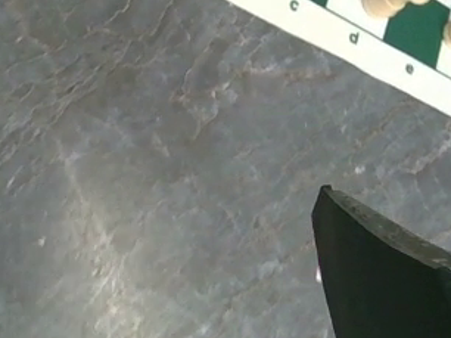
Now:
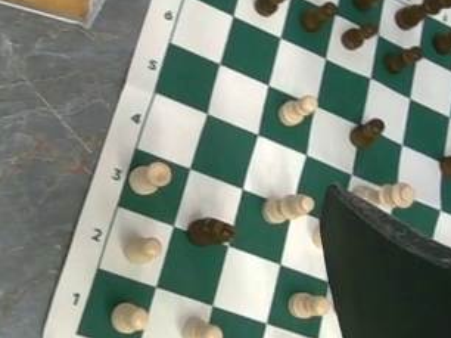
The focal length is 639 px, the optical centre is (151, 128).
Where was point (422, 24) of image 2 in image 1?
out of view
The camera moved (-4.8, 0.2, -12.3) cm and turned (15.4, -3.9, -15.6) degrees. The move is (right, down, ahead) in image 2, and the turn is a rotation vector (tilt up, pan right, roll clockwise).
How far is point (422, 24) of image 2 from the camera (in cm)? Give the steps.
Same point in image 1: out of view, so can't triangulate
Depth by eye ~ 48.2 cm
